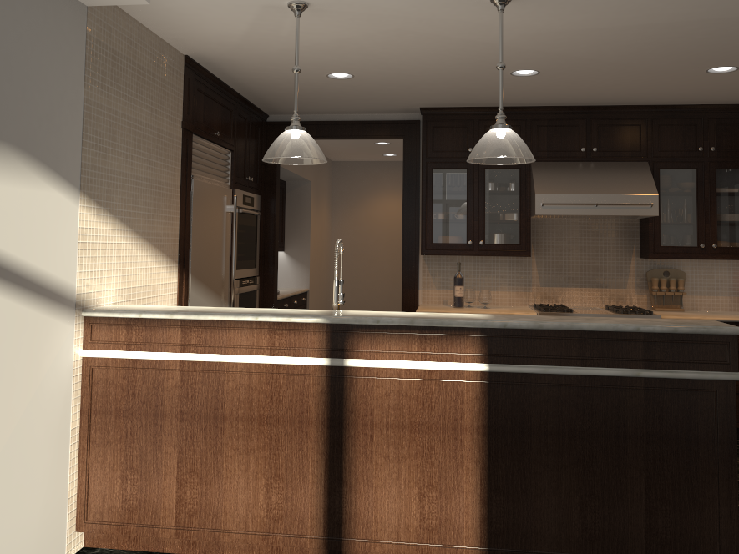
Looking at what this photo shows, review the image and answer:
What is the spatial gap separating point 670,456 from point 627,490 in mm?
222

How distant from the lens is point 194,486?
11.1ft

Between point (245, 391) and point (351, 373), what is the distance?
48cm

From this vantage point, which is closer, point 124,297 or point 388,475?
point 388,475

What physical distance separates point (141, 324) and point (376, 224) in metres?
6.89

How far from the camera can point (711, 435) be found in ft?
10.3

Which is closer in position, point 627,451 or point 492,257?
point 627,451

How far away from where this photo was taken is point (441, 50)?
14.3ft

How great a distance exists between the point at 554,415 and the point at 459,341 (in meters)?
0.49

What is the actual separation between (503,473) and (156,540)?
1597mm

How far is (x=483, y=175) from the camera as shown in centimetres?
614

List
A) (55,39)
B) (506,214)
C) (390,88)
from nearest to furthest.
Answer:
1. (55,39)
2. (390,88)
3. (506,214)

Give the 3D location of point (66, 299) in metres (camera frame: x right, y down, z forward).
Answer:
(-1.33, 0.10, 3.23)

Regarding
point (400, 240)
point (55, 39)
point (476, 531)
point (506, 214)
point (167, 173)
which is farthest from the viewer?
point (400, 240)

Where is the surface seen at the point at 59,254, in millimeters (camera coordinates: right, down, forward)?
(-1335, -98, 3152)

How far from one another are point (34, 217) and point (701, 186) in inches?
199

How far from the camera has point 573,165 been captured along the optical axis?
19.8 ft

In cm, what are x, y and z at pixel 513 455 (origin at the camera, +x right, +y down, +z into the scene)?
(61, 75, 322)

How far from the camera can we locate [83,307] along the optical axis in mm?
3380

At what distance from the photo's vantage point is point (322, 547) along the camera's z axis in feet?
10.9

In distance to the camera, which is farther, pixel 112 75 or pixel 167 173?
pixel 167 173

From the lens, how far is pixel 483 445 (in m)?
3.23

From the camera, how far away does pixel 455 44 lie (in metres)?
4.22
